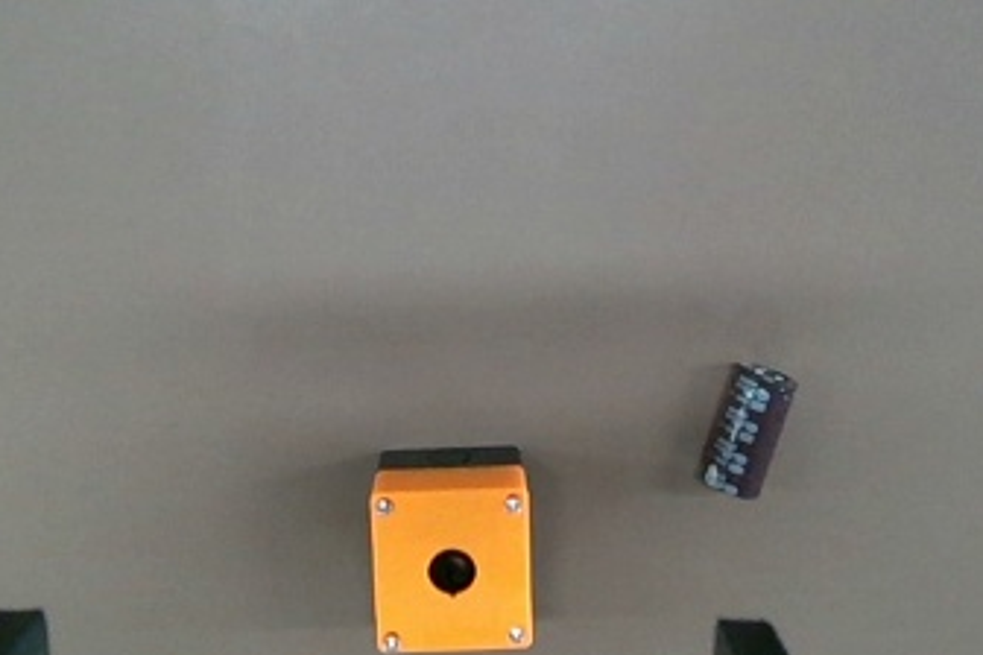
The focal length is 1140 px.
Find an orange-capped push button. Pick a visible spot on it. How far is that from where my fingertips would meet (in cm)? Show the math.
Where the fingertips would meet: pixel (392, 647), depth ≈ 16.4 cm
Orange-capped push button: pixel (449, 510), depth ≈ 51.2 cm
Ahead = object depth − fingertip depth = 51.2 − 16.4 = 34.8 cm
Right of the fingertips ≈ 0.3 cm
Down from the fingertips ≈ 6.4 cm
Total distance = √(ahead² + right² + down²) = √(34.8² + 0.3² + 6.4²) = 35.4 cm
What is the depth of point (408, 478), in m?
0.530
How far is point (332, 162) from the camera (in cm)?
55.1
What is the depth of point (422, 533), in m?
0.512
